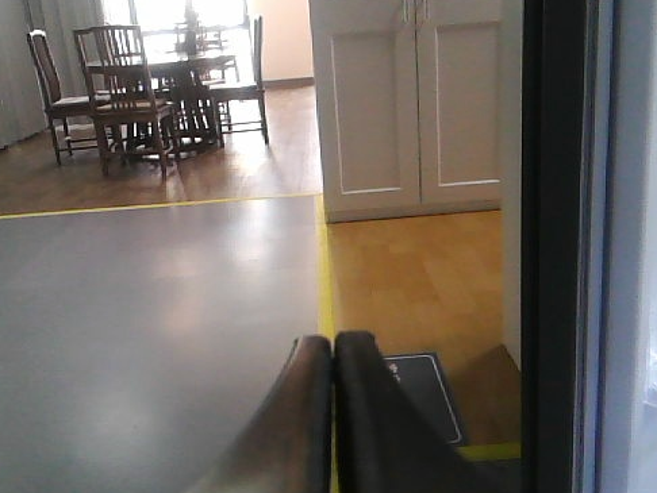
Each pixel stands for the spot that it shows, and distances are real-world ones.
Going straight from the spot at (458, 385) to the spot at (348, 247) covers 0.90 metres.
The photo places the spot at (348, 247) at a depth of 2.70 metres.
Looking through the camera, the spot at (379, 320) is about 2.05 metres away.
